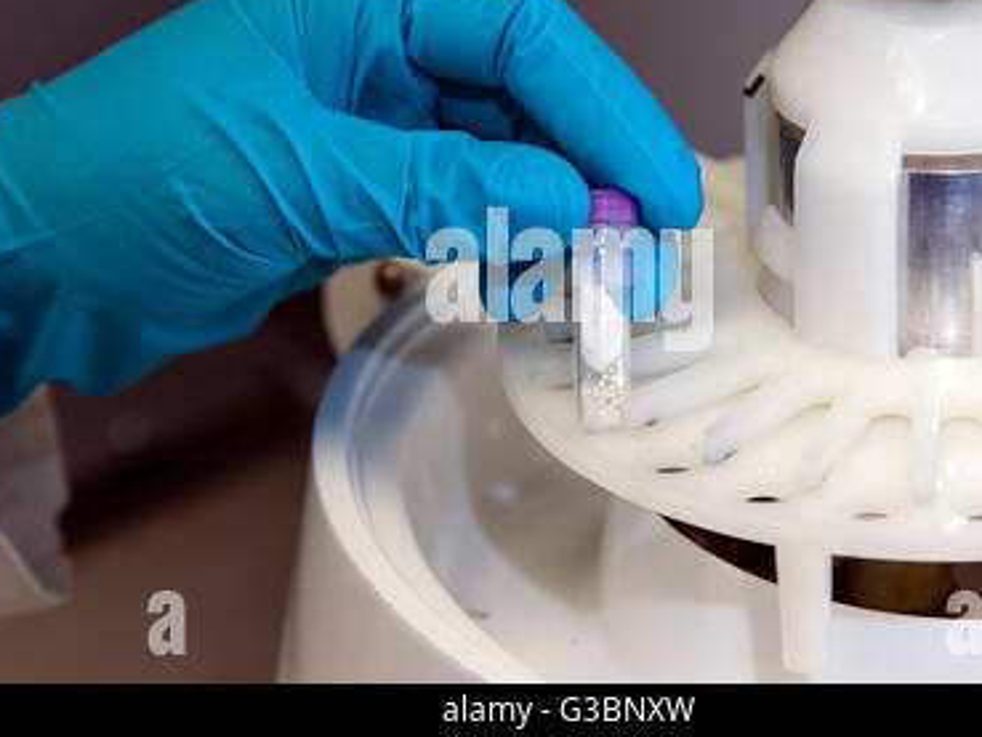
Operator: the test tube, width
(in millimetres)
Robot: 12
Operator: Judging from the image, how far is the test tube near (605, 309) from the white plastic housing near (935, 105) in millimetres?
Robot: 85
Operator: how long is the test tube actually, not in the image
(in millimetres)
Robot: 53
